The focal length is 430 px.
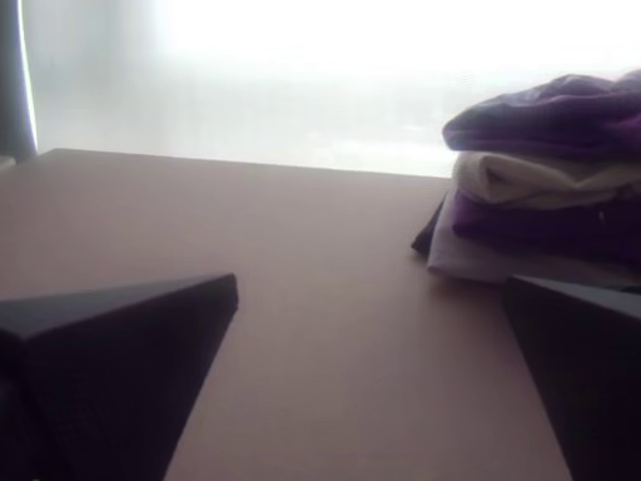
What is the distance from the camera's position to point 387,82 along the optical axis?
0.626m

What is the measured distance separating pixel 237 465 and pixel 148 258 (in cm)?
25.7

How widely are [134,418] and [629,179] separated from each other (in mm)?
314

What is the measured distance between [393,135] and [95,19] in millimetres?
740

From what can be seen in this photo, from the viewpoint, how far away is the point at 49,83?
96.0cm

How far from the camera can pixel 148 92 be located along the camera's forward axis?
32.20 inches

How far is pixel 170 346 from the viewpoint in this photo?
80 millimetres

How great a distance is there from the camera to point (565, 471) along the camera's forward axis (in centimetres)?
17.5

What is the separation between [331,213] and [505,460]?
332 mm

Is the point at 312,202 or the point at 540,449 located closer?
the point at 540,449

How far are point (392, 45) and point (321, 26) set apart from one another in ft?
0.400

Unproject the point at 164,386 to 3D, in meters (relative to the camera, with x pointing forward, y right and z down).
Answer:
(0.077, -0.031, 0.029)

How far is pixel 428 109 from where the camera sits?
62.2 cm

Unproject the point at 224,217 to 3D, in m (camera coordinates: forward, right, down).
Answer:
(0.486, -0.110, -0.025)

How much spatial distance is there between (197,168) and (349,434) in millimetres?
520

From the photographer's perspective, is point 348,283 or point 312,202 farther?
point 312,202

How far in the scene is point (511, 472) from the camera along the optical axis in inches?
7.25

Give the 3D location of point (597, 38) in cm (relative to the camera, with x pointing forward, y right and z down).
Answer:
(47.3, 39.6, -28.2)

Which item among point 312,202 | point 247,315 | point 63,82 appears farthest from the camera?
point 63,82

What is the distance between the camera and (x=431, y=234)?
1.257 feet

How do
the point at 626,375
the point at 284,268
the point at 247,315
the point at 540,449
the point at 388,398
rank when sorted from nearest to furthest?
1. the point at 626,375
2. the point at 540,449
3. the point at 388,398
4. the point at 247,315
5. the point at 284,268

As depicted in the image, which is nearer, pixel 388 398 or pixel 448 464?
pixel 448 464

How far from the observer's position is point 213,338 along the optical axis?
0.321 ft
